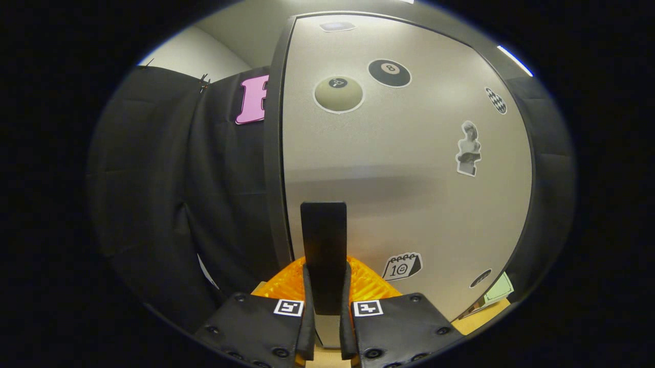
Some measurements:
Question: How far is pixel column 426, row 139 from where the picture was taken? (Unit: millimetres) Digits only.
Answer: 128

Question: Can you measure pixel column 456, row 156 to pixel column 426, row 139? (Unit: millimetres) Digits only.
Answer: 45

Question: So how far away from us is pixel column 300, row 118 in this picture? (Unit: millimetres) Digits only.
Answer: 134

